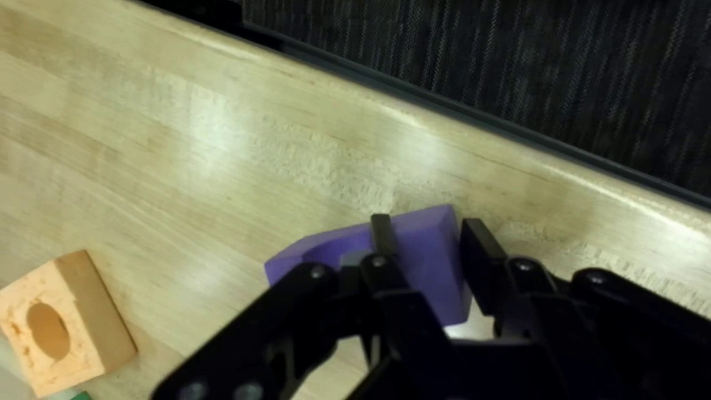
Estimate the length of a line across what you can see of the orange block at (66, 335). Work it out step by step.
Real size ≈ 7.4 cm
Edge pixels: (33, 270), (89, 378)
Size in the image = √((89 − 33)² + (378 − 270)²) = 122 px
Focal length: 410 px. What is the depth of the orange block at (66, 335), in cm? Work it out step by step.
Depth = focal length × real size ÷ size in the image = 410 × 7.4 ÷ 122 = 24.9 cm
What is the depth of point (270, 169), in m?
0.204
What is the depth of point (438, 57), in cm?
112.2
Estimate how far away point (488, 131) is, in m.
0.170
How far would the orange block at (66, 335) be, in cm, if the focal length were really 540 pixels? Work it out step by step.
Depth = focal length × real size ÷ size in the image = 540 × 7.4 ÷ 122 = 32.8 cm
